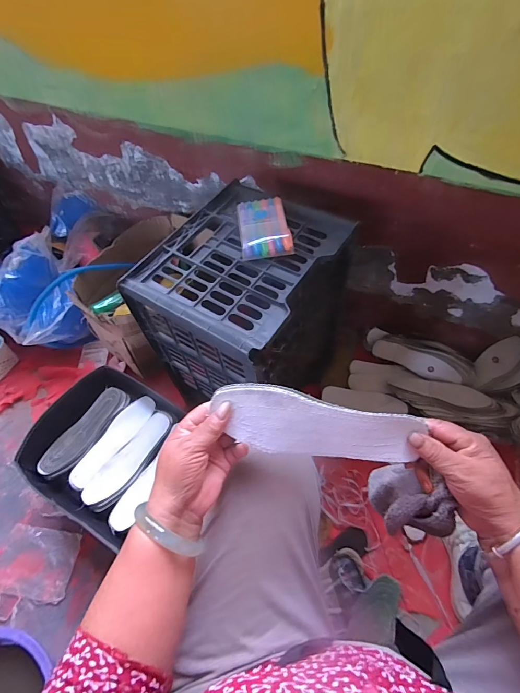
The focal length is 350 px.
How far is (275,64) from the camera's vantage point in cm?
60.2

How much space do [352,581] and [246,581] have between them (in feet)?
1.492

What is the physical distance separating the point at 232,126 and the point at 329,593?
97.3 centimetres

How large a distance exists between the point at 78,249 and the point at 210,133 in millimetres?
522

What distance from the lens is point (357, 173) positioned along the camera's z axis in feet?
2.229

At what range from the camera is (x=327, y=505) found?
0.792m

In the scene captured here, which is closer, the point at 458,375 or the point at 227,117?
the point at 227,117

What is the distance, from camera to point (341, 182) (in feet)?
2.323

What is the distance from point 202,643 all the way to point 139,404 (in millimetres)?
553

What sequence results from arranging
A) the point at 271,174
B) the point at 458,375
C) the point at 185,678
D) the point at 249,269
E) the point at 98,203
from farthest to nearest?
the point at 98,203 → the point at 458,375 → the point at 271,174 → the point at 249,269 → the point at 185,678

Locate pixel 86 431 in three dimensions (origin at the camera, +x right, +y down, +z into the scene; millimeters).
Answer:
(-397, 196, 797)

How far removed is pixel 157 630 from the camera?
29.2 cm

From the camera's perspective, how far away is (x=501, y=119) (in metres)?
0.524

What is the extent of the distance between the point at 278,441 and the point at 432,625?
0.622 meters

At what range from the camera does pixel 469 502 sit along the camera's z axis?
317 millimetres

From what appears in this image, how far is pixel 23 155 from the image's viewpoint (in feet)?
3.744

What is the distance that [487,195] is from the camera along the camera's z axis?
23.53 inches

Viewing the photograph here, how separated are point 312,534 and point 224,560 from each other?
0.391 ft

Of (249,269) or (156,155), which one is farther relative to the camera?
(156,155)

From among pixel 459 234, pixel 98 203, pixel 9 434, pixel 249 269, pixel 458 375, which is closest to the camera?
pixel 249 269

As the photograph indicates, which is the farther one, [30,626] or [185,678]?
[30,626]

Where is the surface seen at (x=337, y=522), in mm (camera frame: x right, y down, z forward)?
(170, 386, 763)

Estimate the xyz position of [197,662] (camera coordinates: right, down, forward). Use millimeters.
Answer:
(-62, 310, 341)
